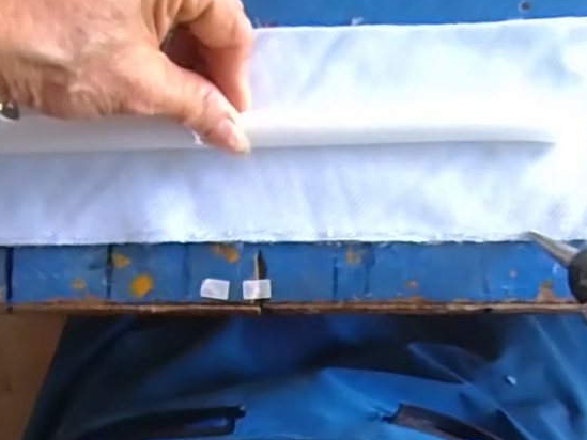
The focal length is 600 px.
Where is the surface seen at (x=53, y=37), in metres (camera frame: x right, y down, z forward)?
(-0.069, -0.051, 0.190)

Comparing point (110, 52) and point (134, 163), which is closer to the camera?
point (110, 52)

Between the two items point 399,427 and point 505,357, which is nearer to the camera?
point 399,427

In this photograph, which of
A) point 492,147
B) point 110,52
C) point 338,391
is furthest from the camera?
point 338,391

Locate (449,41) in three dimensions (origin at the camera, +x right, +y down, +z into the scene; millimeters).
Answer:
(67, -74, 269)

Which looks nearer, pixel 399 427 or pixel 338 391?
pixel 399 427

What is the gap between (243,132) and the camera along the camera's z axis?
25.8 centimetres

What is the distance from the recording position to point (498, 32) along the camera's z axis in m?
0.268

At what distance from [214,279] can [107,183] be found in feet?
0.205

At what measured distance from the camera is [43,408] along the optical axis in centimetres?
38.8

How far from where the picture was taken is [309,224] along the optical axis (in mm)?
267

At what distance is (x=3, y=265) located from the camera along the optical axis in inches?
10.87

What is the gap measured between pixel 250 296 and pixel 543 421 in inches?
7.83

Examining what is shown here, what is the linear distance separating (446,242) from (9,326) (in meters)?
0.639

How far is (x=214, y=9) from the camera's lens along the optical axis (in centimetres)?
22.1

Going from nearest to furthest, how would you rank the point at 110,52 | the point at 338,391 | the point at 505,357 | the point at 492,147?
the point at 110,52, the point at 492,147, the point at 338,391, the point at 505,357

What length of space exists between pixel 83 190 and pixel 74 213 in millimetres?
11

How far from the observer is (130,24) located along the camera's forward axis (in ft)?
0.668

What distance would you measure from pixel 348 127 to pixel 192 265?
91 mm

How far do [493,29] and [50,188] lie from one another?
0.204 m

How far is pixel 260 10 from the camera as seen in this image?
11.03 inches

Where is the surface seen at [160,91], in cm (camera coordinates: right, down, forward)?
(-4.5, -4.3, 22.1)

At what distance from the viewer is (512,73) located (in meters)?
0.263
